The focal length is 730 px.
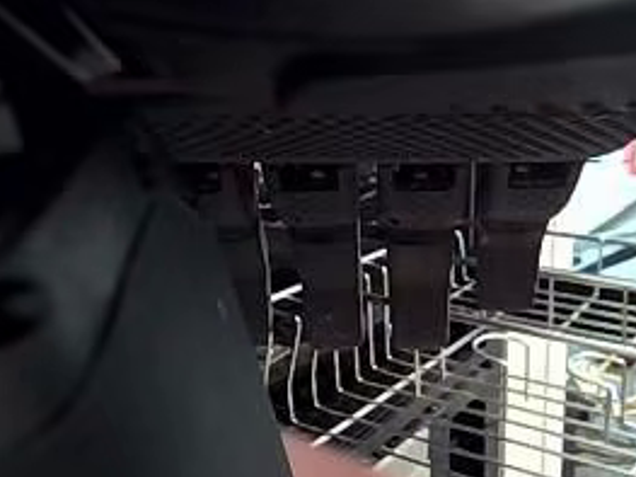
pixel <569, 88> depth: 6 centimeters
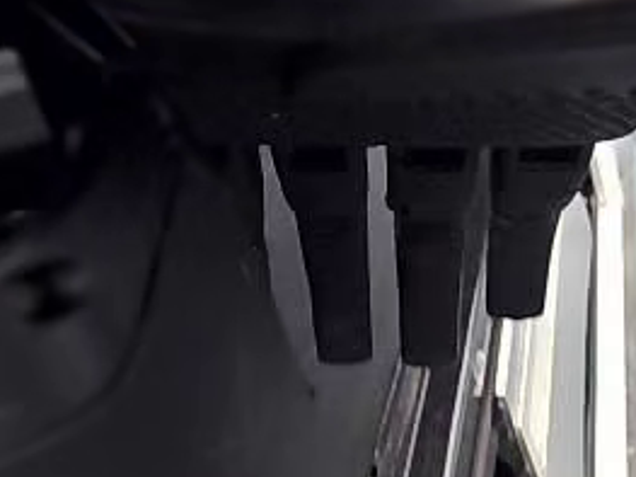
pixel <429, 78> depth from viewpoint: 6 centimeters
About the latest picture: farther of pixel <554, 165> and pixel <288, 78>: Pixel <554, 165>
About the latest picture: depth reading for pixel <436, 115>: 7 centimeters
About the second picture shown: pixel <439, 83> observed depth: 6 centimeters
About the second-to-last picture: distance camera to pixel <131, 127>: 6 centimeters
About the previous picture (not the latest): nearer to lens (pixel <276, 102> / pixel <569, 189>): Pixel <276, 102>
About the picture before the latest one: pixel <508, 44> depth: 6 centimeters
